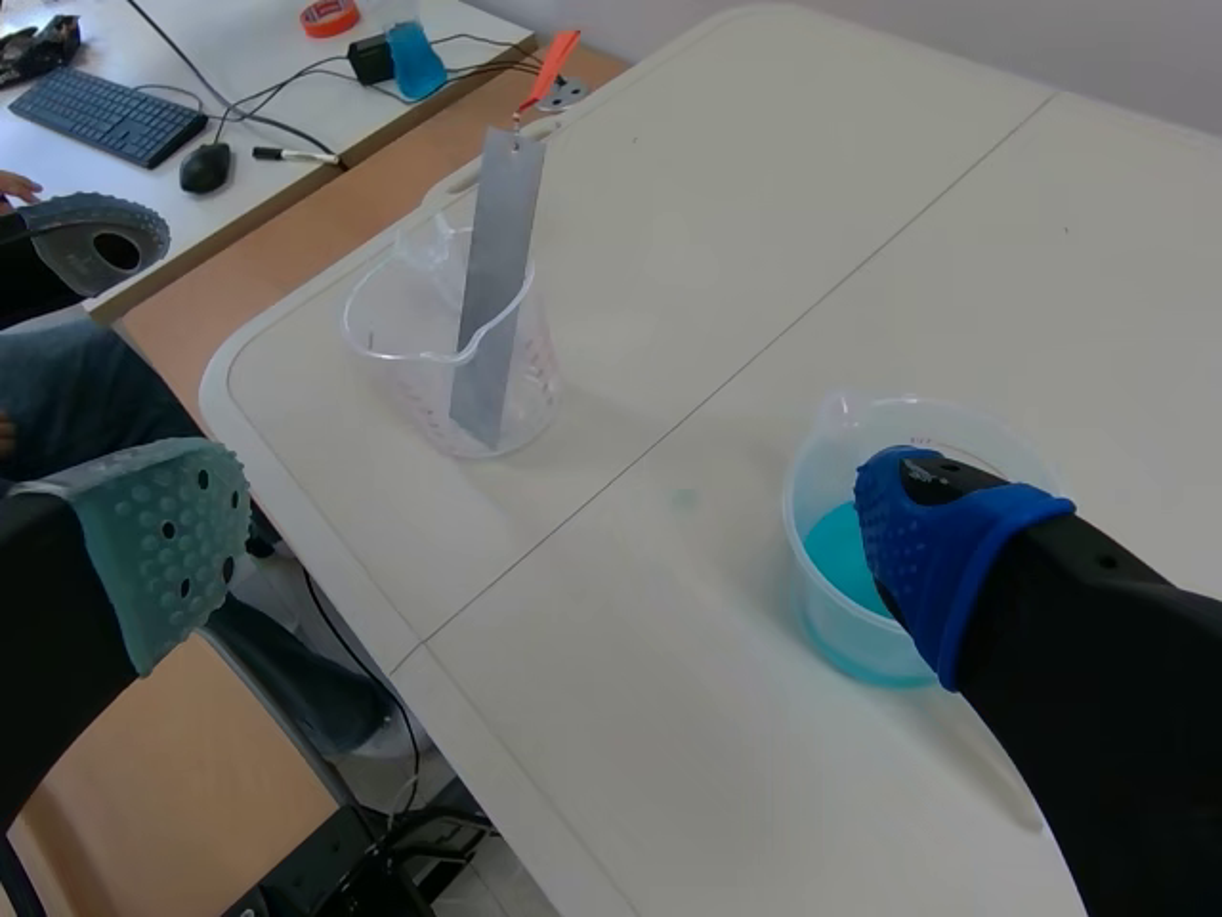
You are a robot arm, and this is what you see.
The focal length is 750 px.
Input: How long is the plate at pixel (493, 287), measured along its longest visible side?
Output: Around 5.6 in long.
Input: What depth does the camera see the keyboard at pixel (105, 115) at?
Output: About 43.8 in.
